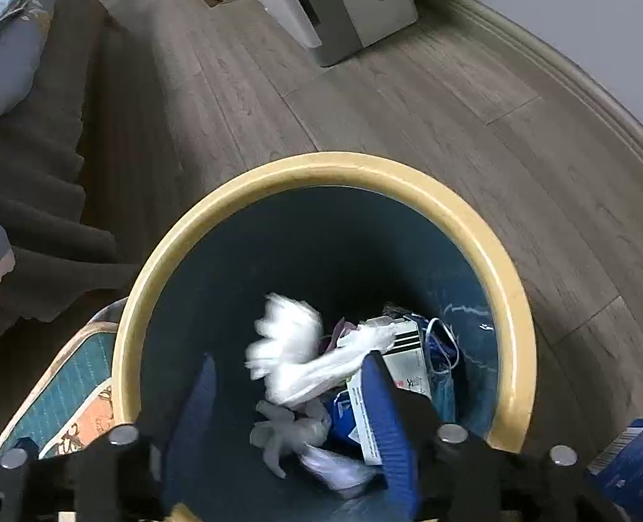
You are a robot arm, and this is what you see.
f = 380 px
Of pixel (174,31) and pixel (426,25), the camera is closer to pixel (426,25).
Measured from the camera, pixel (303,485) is 29 cm away.
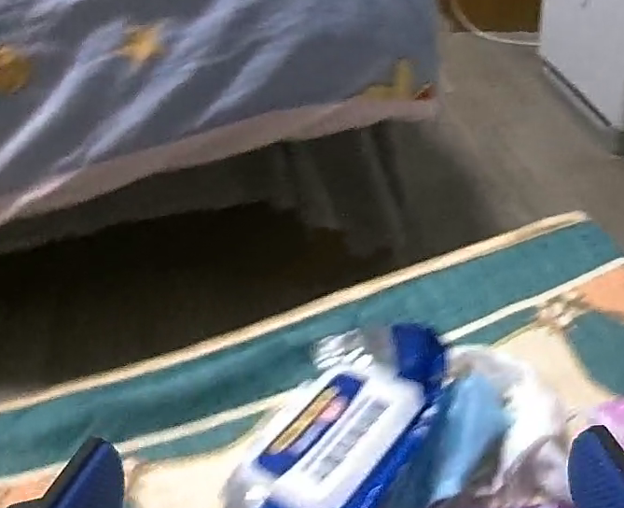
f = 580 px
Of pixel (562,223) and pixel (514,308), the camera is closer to pixel (514,308).
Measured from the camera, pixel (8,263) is 85 cm away.
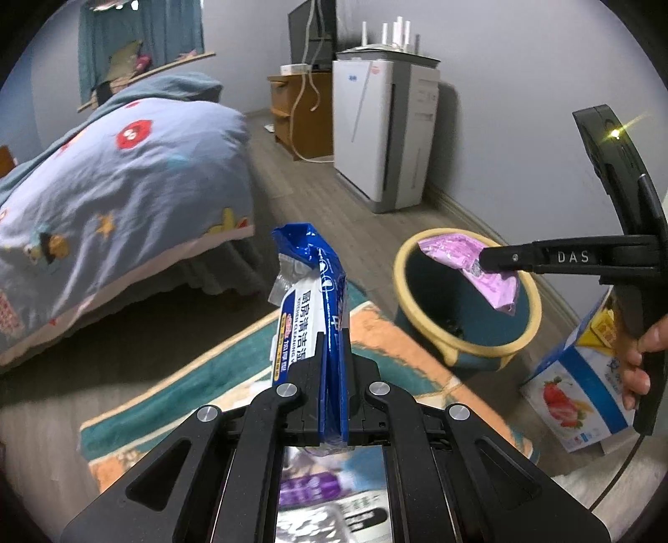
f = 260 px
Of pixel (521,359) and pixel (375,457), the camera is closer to pixel (375,457).
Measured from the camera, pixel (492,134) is 61 cm away.
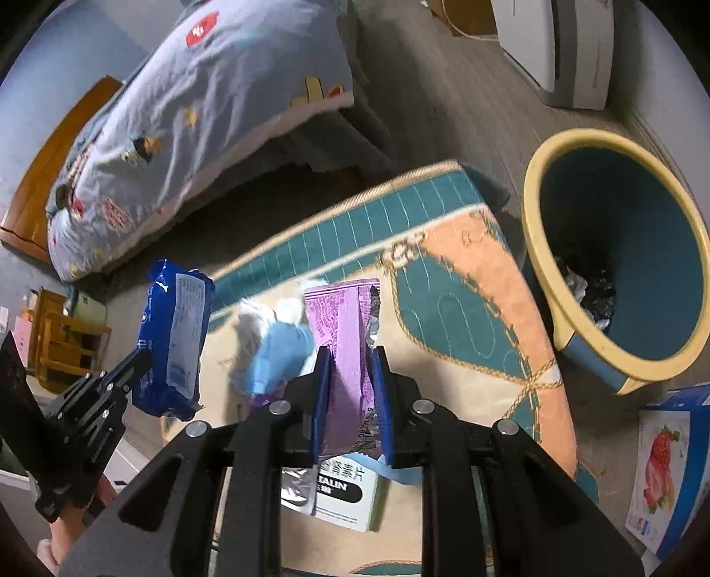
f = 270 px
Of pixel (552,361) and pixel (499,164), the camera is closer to pixel (552,361).
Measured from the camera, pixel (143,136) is 38 cm away.
